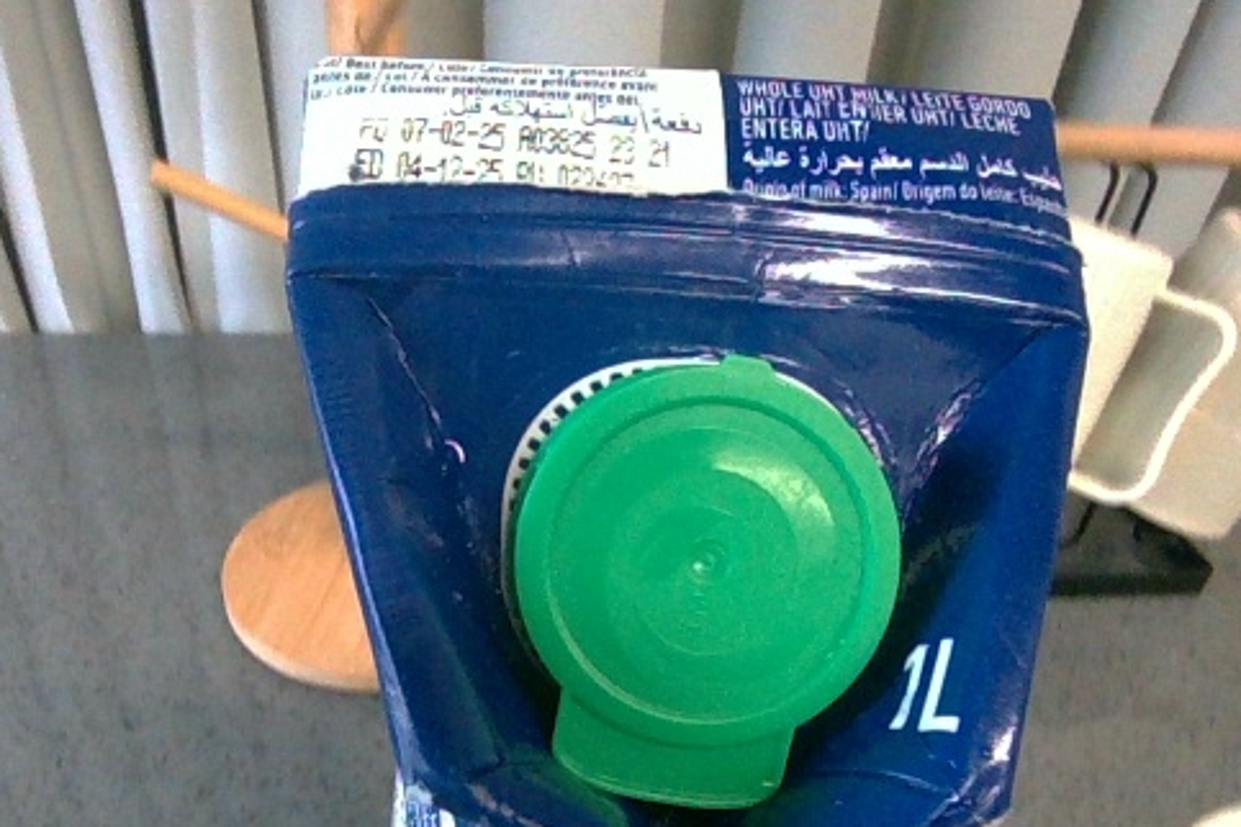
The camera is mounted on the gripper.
Query: Measuring each object's horizontal distance from the right edge of the image, which is farther, the cup at pixel <1124, 270> or the green cap at pixel <707, 522>?
Result: The green cap
Query: In 'the cup at pixel <1124, 270> is ___ the camera than the green cap at pixel <707, 522>', which phrase, farther from or closer to, would make the sentence right?
Result: Farther from
Query: Is pulling the green cap at pixel <707, 522> to the left in the photo a way to move it away from the cup at pixel <1124, 270>?
Result: Yes
